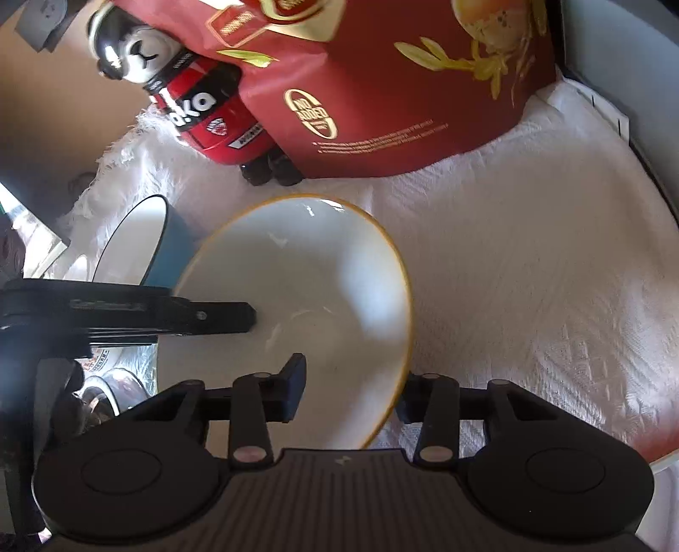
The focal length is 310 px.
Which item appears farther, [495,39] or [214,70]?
[214,70]

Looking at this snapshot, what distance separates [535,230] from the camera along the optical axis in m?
0.164

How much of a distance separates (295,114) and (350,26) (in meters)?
0.080

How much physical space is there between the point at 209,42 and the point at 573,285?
255 millimetres

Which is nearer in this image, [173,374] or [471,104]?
[173,374]

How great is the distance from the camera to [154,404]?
0.072 m

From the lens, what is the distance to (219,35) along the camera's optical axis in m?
0.130

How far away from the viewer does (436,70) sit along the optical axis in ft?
0.487

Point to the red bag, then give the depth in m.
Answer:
(403, 85), 0.156 m

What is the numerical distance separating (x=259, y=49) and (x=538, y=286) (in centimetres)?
20.7

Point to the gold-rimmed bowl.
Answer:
(296, 297)

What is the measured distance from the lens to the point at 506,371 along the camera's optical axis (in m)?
0.145

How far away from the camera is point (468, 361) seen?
156mm

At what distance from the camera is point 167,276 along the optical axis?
0.221 meters

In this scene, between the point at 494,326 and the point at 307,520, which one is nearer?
the point at 307,520

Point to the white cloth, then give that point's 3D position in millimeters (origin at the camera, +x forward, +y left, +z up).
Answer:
(530, 276), at (156, -105, 5)

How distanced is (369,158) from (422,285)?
10.0 cm

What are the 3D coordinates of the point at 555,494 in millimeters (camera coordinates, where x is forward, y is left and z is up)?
(39, -39, -39)

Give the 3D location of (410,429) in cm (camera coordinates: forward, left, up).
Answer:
(14.9, -3.5, -7.4)

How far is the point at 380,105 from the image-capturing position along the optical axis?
16.8 centimetres
